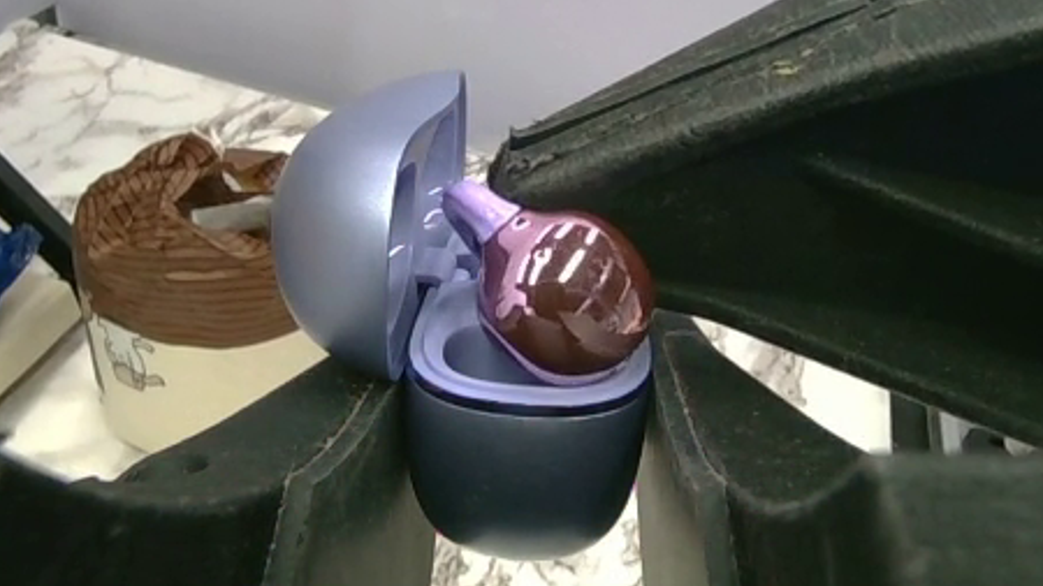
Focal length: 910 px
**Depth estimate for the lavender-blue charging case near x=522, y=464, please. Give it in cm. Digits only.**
7.7

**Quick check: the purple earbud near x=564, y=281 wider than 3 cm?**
No.

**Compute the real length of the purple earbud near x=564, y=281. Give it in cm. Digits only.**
2.7

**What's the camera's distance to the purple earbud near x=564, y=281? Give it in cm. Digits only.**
9.1

